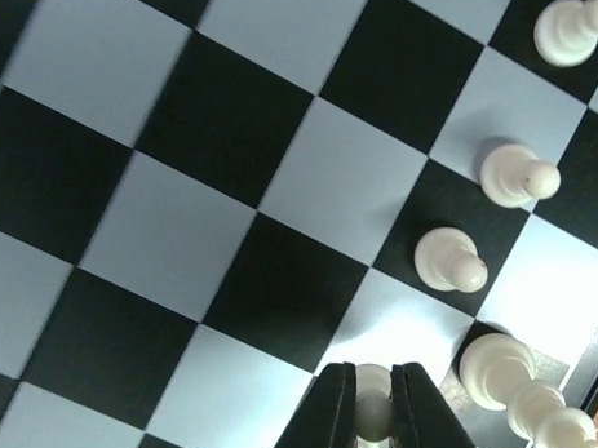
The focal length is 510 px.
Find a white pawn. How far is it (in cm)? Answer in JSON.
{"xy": [572, 25], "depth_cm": 11.9}
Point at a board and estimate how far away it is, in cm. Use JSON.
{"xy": [231, 100], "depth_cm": 12.1}
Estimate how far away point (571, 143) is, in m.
0.132
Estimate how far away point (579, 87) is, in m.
0.131
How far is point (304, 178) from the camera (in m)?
0.125
